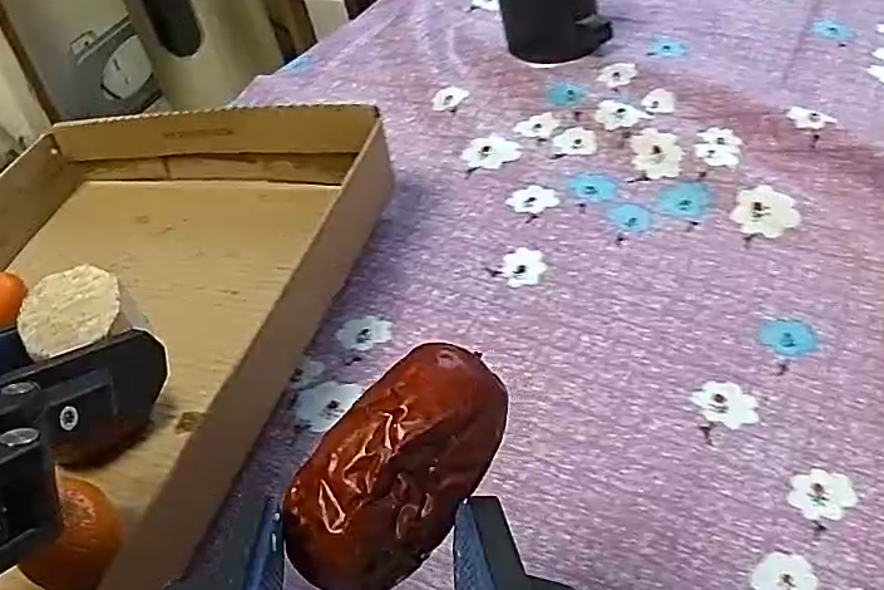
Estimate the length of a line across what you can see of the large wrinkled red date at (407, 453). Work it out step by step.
Physical size ≈ 4.5 cm
Opposite edges: (313, 584), (478, 356)
Apparent size = √((478 − 313)² + (584 − 356)²) = 281 px
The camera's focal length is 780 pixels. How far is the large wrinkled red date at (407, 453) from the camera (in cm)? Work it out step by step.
Distance = focal length × physical size / apparent size = 780 × 4.5 / 281 = 12.5 cm
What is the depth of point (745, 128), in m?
0.308
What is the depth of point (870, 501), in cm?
18.4
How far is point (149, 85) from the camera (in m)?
2.263
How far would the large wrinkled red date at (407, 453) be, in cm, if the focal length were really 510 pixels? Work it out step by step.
Distance = focal length × physical size / apparent size = 510 × 4.5 / 281 = 8.2 cm
